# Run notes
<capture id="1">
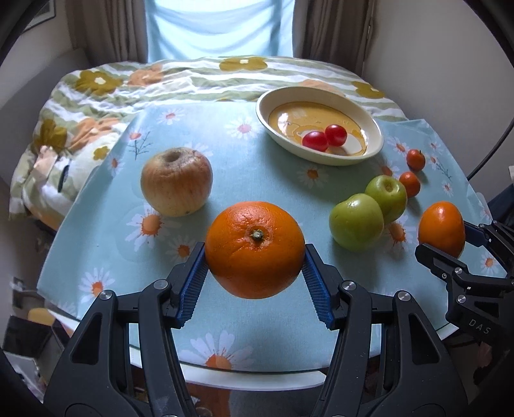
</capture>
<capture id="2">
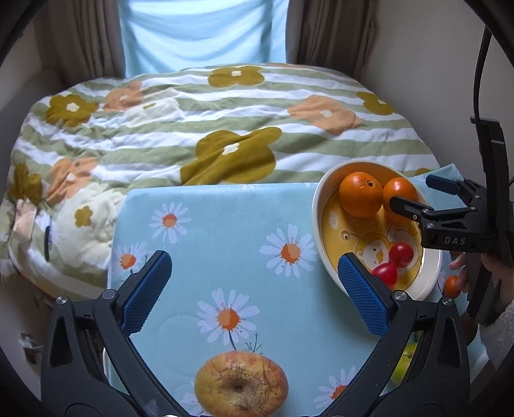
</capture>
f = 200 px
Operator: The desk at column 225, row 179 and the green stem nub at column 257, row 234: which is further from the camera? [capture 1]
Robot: desk
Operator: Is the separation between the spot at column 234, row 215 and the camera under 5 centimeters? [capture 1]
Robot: no
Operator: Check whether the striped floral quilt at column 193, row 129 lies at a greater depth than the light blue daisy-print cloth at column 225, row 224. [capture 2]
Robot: yes
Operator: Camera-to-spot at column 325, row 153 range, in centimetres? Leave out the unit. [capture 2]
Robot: 55.4
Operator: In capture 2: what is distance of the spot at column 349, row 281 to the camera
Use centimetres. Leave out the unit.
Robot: 9.4
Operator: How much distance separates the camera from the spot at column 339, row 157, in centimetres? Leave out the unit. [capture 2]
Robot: 55.7
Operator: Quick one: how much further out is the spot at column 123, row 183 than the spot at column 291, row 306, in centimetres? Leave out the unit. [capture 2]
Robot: 31.4
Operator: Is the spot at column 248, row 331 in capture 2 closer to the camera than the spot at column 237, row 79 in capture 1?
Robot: yes
